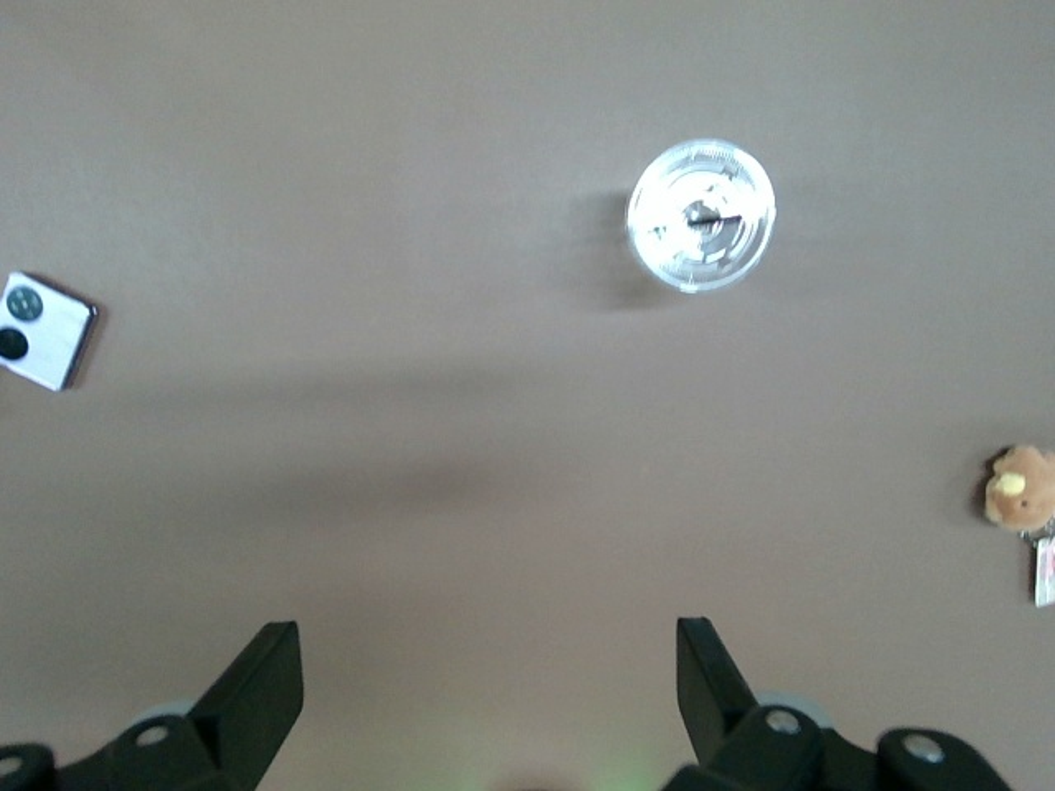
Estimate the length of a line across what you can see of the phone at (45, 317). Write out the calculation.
Real size ~ 9.3 cm
Edges: (23, 376), (57, 285)
Size in the image = sqrt((57 - 23)**2 + (376 - 285)**2) = 97 px
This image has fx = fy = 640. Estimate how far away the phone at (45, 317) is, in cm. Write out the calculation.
Distance = focal length * real size / size in the image = 640 * 9.3 / 97 = 61.4 cm
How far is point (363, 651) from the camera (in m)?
0.645
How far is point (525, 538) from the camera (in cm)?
61.8
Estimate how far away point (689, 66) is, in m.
0.532
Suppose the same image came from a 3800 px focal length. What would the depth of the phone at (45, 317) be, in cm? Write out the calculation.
Distance = focal length * real size / size in the image = 3800 * 9.3 / 97 = 364.3 cm
